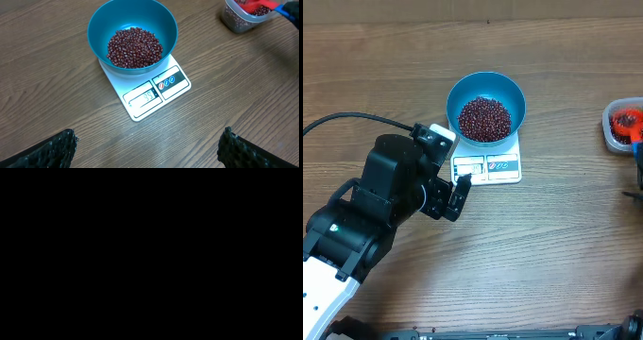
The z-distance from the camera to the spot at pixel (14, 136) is 303 mm.
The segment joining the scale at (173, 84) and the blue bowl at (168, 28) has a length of 120 mm.
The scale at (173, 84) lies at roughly 338 mm from the camera.
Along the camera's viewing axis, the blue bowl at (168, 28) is 318 mm out.
